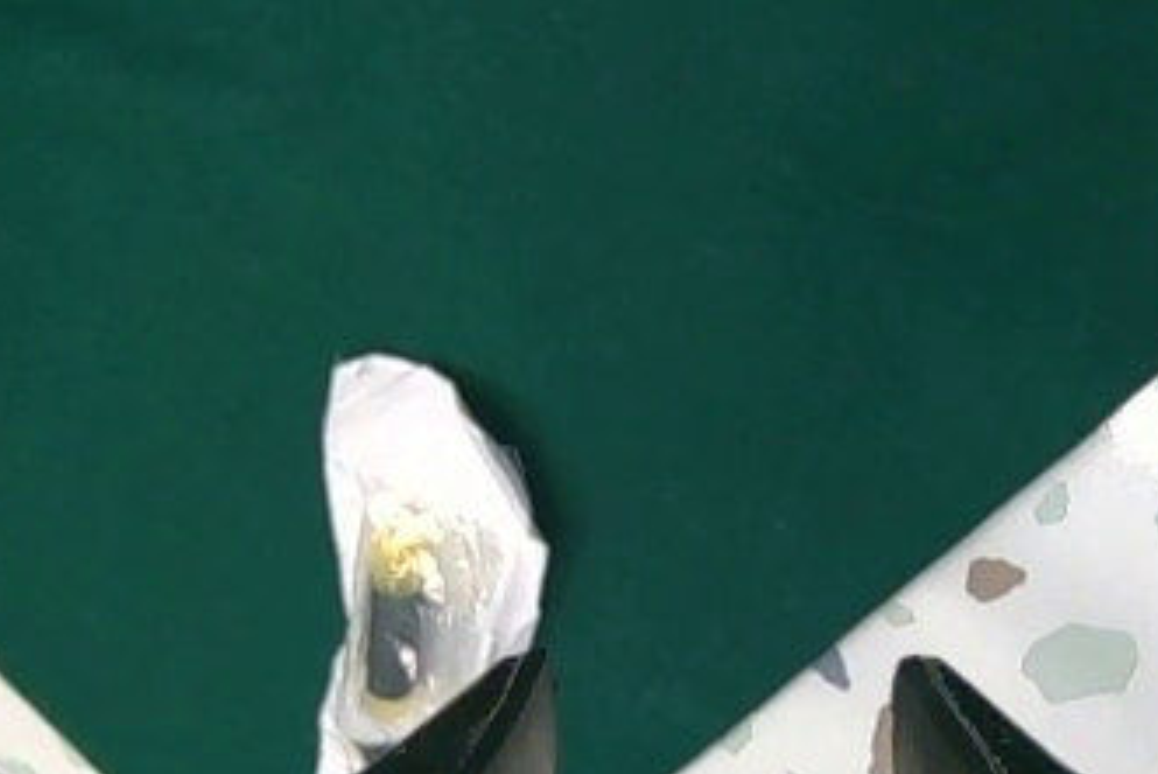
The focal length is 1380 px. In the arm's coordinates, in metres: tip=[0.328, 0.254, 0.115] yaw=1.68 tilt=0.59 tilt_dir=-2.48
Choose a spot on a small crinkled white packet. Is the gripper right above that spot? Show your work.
Small crinkled white packet: at (439, 544)
Where the gripper would land: (918, 422)
Gap right in the picture ≈ -0.095 m
Gap up in the picture ≈ -0.035 m
Picture right, in the arm's axes = (cos(yaw), sin(yaw)) = (cos(1.68), sin(1.68)) = (-0.109, 0.994)
Picture up, in the arm's axes = (-sin(yaw), cos(yaw)) = (-0.994, -0.109)
Move = gap right × picture right + gap up × picture up = -0.095 × (-0.109, 0.994) + (-0.035) × (-0.994, -0.109) = (0.045, -0.091) m
Target = tip + move = (0.328, 0.254) + (0.045, -0.091) = (0.373, 0.163) m
Distance to move = √(0.045² + (-0.091)²) = 0.102 m
Lined up (within 0.02 m)? 0.102 ≥ 0.02, so no
